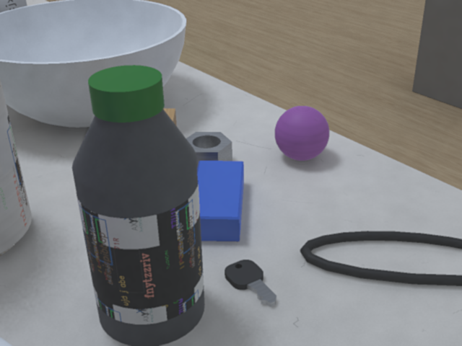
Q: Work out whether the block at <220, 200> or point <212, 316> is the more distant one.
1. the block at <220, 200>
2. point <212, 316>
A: 1. the block at <220, 200>
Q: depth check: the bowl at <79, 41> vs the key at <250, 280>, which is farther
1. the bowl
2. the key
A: 1. the bowl
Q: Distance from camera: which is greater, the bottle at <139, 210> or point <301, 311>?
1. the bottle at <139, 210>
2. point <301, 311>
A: 2. point <301, 311>
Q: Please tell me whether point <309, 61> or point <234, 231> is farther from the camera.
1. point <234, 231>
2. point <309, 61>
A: 2. point <309, 61>
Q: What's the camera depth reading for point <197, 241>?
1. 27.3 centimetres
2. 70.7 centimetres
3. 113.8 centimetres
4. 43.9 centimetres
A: 1. 27.3 centimetres
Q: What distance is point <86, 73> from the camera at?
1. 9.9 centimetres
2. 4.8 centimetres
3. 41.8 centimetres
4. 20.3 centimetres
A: 3. 41.8 centimetres
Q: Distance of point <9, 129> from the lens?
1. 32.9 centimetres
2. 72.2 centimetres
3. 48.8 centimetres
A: 1. 32.9 centimetres
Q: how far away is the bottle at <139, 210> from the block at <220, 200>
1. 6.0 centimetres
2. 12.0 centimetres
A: 2. 12.0 centimetres
